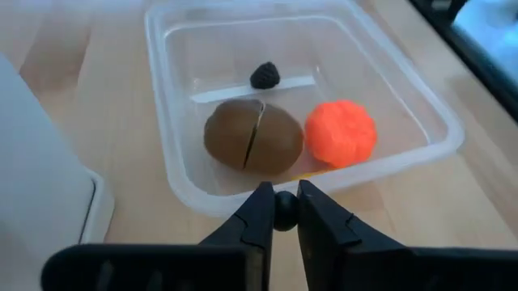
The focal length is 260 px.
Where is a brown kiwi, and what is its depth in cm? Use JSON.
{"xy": [254, 137], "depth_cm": 16.1}
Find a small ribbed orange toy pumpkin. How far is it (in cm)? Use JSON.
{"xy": [341, 126], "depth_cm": 18.0}
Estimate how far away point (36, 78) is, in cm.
22.3
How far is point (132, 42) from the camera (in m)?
0.27
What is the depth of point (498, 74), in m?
0.30
